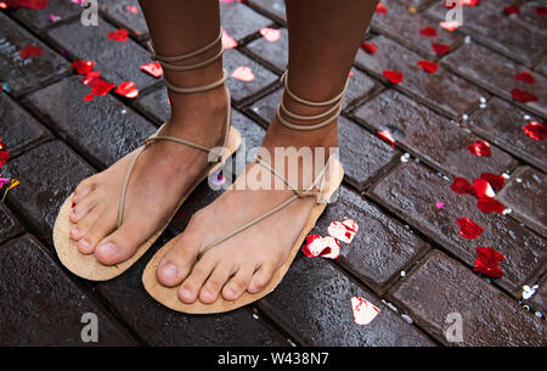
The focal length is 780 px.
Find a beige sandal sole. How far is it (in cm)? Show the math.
Pixel: (247, 297)
Opposite edges: (159, 302), (342, 178)
Size in pixels = √((342 - 159)² + (302 - 178)²) = 221 px
Actual size ≈ 20.0 cm
Distance = focal length · actual size / size in pixels = 780 · 20.0 / 221 = 70.6 cm
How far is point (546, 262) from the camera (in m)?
0.775
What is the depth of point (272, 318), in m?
0.708
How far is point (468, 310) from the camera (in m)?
0.728
